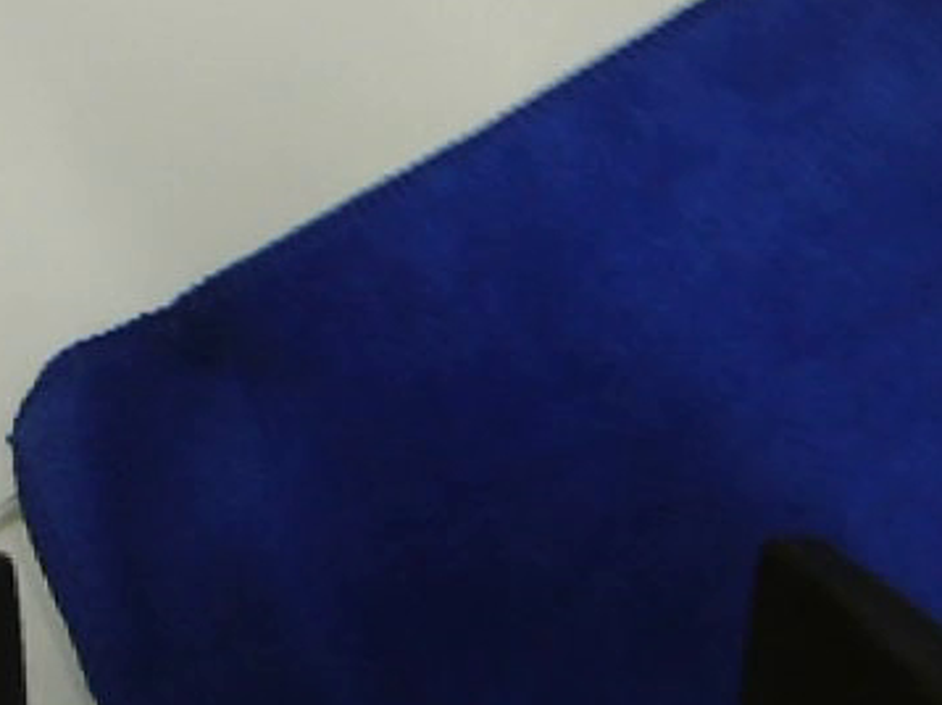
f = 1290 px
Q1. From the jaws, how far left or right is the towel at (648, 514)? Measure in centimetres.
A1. 4.5 centimetres to the right.

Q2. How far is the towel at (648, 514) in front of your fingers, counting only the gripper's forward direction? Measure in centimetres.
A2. 8.2 centimetres.

